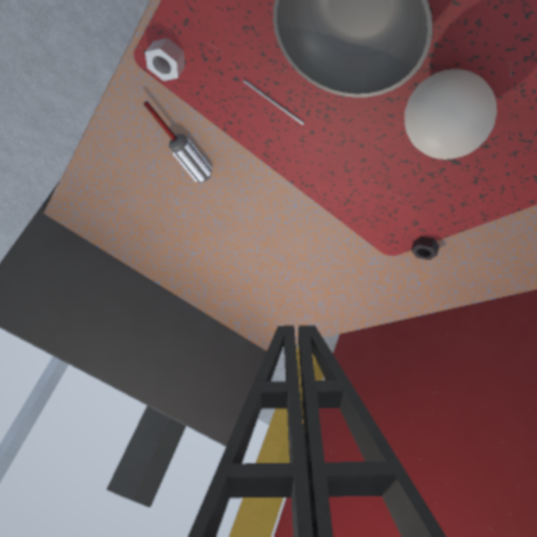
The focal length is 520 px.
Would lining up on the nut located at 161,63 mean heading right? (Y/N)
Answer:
N
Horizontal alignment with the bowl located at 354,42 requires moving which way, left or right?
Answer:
right
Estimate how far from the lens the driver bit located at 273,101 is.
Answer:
approx. 50.3 centimeters
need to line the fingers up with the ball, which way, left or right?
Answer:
right
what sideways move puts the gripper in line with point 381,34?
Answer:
9.2 centimeters to the right
